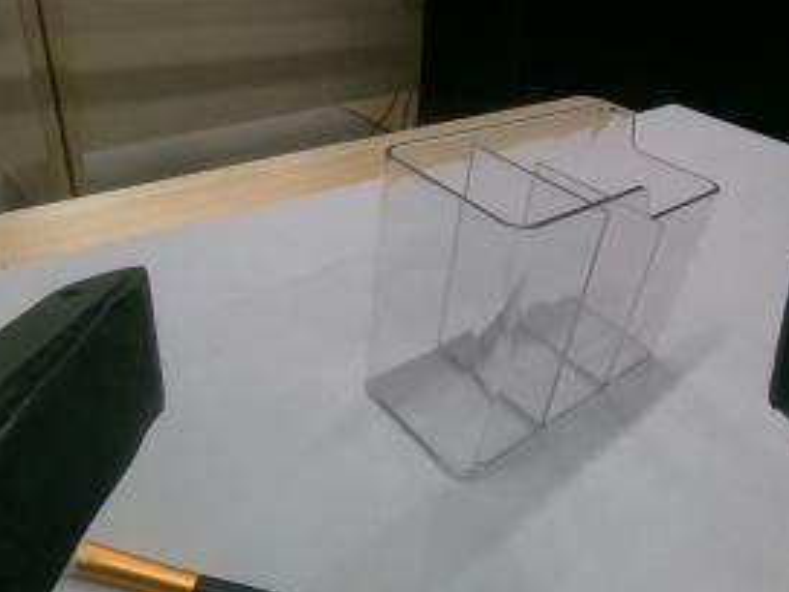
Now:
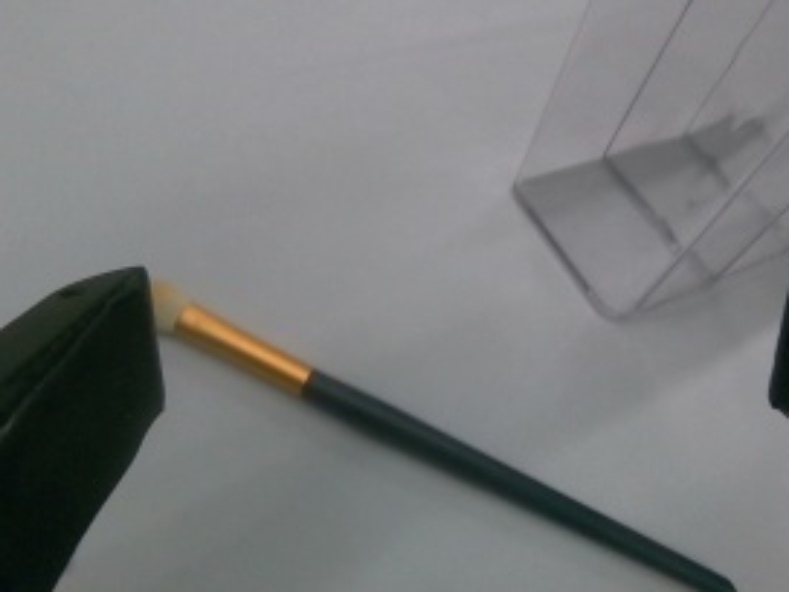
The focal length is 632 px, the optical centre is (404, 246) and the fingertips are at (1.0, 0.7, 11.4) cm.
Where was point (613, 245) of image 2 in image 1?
[453, 416]
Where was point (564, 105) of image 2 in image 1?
[384, 314]
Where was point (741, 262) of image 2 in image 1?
[560, 408]
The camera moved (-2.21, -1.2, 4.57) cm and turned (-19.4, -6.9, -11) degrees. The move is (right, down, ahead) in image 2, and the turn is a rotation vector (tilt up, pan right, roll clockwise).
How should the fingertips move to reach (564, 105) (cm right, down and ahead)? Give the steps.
Same point in image 1: (384, 314)
Lens distortion: small
Without the rotation = (384, 314) rotated by (19.4, 6.9, 11) degrees = (469, 100)
Shift in x = 469 - 564 = -95 px
Pixels from centre = 469 - 404 = 65 px
Depth = (focal length · move right - pixels from centre · move ahead) / shift = (632 · (-2.21) - 65 · 4.57) / (-95) = (-1396.72 - 297.05) / (-95) = -1693.77 / (-95) = 17.8 cm
Right of the camera = (x - centre x) · depth / focal length = (564 - 404) · 17.8 / 632 = 4.5 cm
Down from the camera = (y - centre y) · depth / focal length = (105 - 246) · 17.8 / 632 = -4.0 cm
Offset = (right, down, depth) - fingertips = (4.5, -4.0, 17.8) - (1.0, 0.7, 11.4) = (3.5, -4.7, 6.4) cm
Would the fingertips close on that exact spot? no
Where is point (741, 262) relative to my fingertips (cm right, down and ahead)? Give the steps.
Same point in image 1: (560, 408)
Lens distortion: small
Without the rotation = (560, 408) rotated by (19.4, 6.9, 11) degrees = (623, 227)
Shift in x = 623 - 741 = -118 px
Pixels from centre = 623 - 404 = 219 px
Depth = (focal length · move right - pixels from centre · move ahead) / shift = (632 · (-2.21) - 219 · 4.57) / (-118) = (-1396.72 - 1000.83) / (-118) = -2397.55 / (-118) = 20.3 cm
Right of the camera = (x - centre x) · depth / focal length = (741 - 404) · 20.3 / 632 = 10.8 cm
Down from the camera = (y - centre y) · depth / focal length = (262 - 246) · 20.3 / 632 = 0.5 cm
Offset = (right, down, depth) - fingertips = (10.8, 0.5, 20.3) - (1.0, 0.7, 11.4) = (9.8, -0.2, 8.9) cm
Would the fingertips close on that exact spot? no
